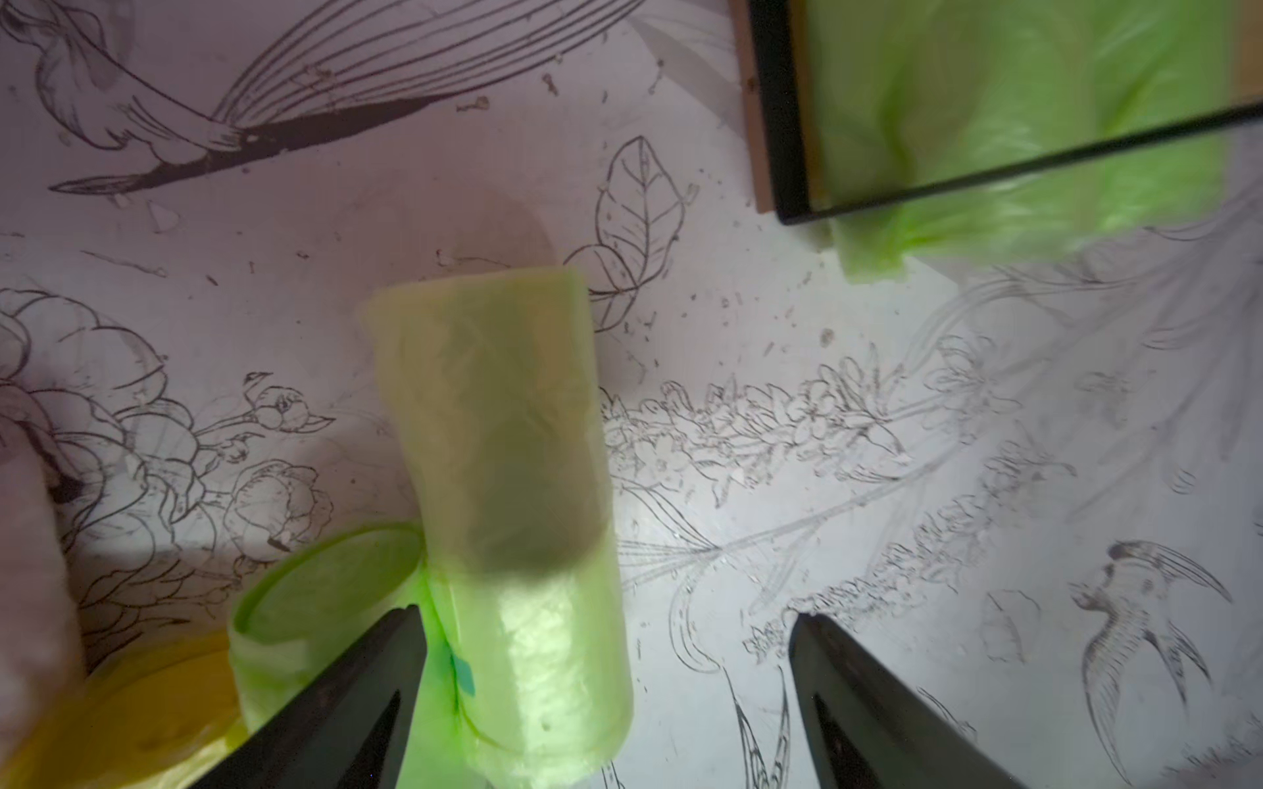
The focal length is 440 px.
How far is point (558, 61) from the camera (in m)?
0.128
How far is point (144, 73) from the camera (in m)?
0.110
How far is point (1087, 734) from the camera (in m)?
0.239
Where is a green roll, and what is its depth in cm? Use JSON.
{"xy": [484, 343], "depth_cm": 9.5}
